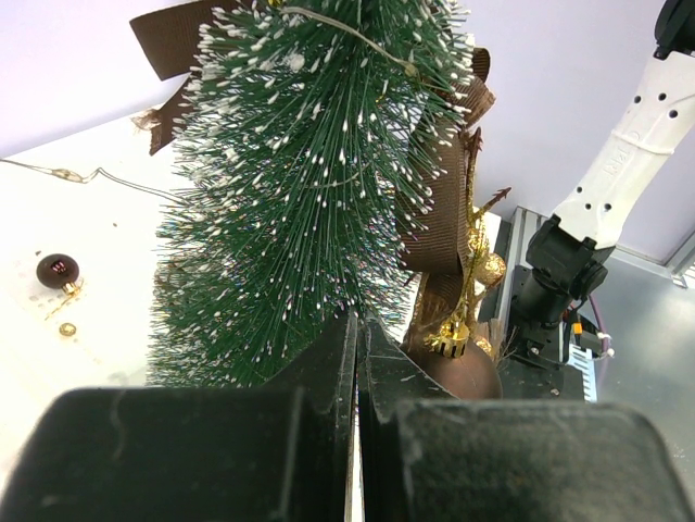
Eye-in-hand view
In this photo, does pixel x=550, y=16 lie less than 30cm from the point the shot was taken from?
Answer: no
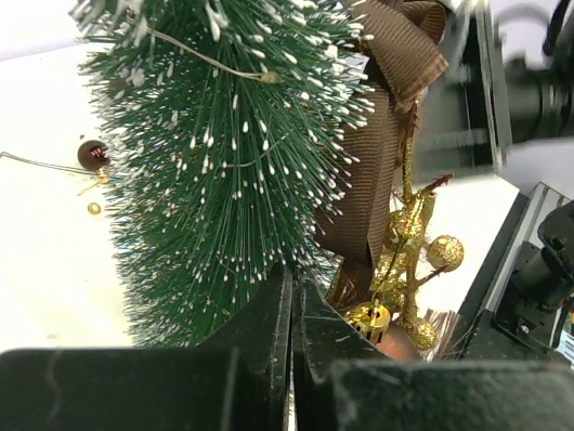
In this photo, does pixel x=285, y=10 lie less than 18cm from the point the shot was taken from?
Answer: yes
